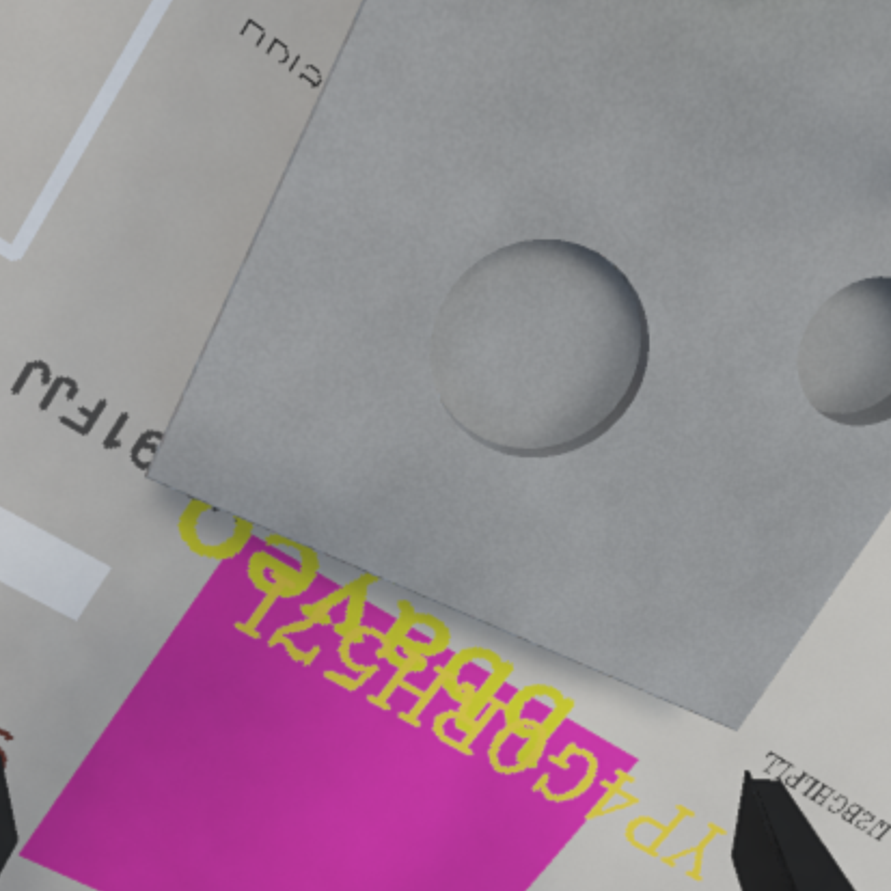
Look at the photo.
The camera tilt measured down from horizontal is 71°.
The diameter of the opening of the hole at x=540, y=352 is 3.4 cm.
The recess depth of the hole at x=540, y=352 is 0.5 cm.
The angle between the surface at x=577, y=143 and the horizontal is 0°.
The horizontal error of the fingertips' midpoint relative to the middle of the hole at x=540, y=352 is 5.1 cm.
